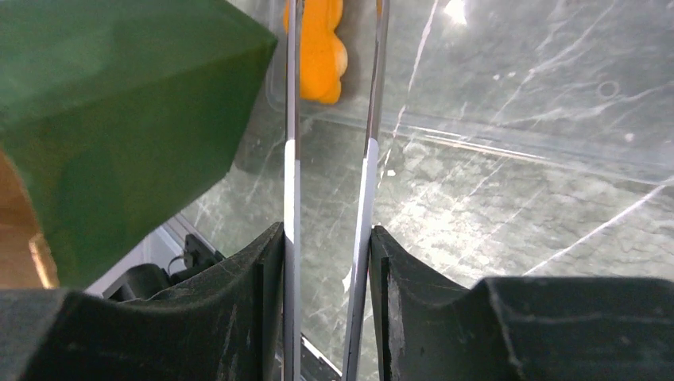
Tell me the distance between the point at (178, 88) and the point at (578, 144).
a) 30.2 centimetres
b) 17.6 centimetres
a
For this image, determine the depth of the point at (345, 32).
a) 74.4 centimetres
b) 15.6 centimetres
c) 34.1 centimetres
c
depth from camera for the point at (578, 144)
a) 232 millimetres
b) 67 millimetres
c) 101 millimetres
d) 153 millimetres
a
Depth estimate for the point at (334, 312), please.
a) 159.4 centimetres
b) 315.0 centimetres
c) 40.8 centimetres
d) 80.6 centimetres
c
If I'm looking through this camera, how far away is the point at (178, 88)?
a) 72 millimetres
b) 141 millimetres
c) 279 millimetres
c
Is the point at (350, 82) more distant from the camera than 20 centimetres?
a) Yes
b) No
a
